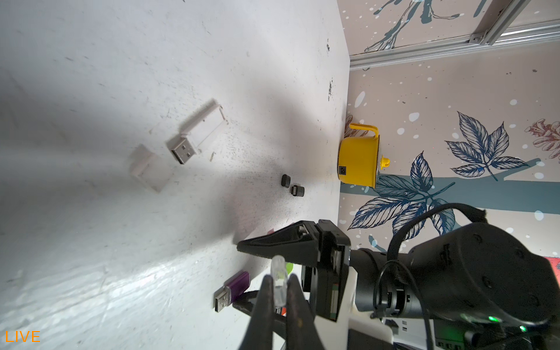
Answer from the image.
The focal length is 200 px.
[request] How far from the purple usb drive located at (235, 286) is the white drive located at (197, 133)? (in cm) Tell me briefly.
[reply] Around 14.5 cm.
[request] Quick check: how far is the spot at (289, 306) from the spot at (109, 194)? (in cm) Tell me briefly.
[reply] Straight line: 10.3 cm.
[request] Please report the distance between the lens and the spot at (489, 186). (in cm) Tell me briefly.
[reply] 59.9 cm from the camera.
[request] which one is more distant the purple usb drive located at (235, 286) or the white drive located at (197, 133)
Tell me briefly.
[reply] The purple usb drive, by depth.
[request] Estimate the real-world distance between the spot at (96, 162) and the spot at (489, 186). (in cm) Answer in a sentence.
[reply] My estimate is 88.9 cm.
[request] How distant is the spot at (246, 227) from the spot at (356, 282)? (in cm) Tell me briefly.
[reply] About 11.9 cm apart.
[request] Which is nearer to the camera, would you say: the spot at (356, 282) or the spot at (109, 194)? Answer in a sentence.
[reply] The spot at (109, 194) is nearer the lens.
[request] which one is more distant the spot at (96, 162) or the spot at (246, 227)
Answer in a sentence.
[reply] The spot at (246, 227) is the farther one.
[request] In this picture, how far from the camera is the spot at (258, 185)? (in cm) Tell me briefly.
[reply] 23.1 cm.
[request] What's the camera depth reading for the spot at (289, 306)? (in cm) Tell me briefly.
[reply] 7.4 cm, roughly.
